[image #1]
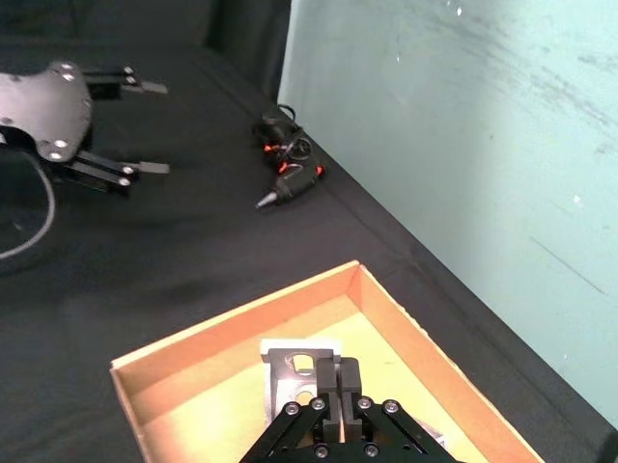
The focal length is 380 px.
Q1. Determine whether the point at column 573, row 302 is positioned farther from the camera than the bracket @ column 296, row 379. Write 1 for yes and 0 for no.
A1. 1

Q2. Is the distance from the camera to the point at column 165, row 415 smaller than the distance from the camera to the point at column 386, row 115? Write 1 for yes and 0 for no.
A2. 1

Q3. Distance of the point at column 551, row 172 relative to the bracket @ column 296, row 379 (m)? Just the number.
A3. 0.558

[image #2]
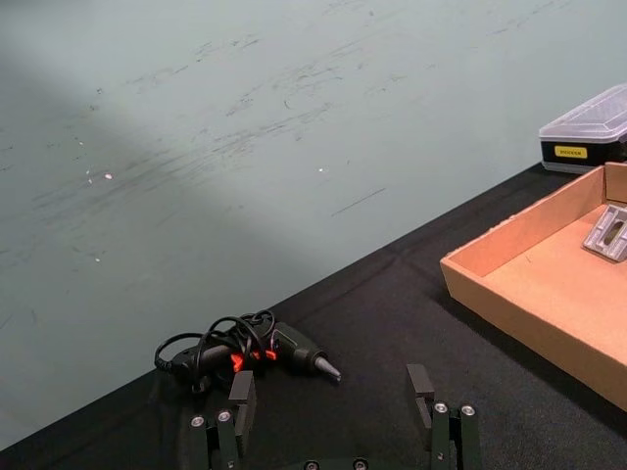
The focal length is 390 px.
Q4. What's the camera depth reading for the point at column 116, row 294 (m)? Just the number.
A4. 0.653

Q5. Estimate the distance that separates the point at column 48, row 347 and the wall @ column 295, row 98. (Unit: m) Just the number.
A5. 0.592

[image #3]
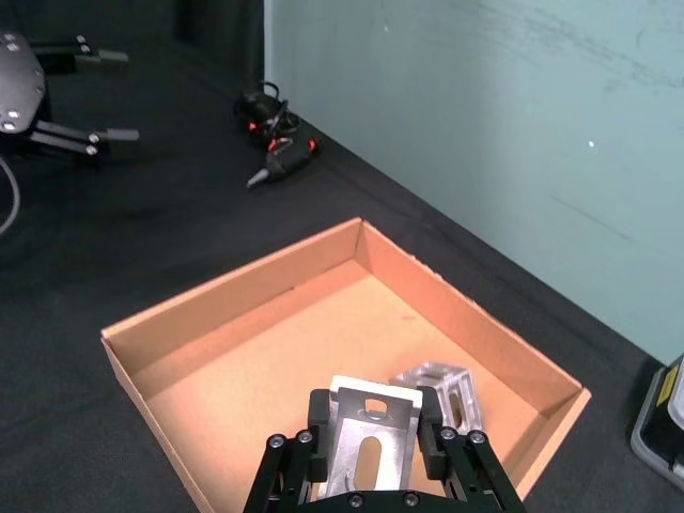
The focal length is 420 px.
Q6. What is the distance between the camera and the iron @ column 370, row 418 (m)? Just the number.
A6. 0.159

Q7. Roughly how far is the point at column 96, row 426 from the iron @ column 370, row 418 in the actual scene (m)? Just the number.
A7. 0.161

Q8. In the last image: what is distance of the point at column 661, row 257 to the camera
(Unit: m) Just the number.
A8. 0.543

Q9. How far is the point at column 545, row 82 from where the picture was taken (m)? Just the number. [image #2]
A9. 0.783

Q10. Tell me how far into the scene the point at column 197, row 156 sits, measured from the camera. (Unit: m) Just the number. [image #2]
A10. 0.625

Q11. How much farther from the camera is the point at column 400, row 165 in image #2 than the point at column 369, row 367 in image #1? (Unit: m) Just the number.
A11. 0.439

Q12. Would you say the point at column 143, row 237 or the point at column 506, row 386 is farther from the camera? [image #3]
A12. point at column 143, row 237

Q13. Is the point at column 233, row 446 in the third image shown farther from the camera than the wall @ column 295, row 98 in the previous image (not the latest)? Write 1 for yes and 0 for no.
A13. 0

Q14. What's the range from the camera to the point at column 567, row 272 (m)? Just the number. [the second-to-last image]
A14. 0.313

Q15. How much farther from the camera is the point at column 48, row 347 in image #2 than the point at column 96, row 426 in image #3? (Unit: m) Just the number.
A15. 0.421

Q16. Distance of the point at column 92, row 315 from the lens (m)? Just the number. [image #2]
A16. 0.652

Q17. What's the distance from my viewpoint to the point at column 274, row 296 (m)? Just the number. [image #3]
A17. 0.313

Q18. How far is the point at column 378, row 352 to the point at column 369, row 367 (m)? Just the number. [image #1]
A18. 0.017

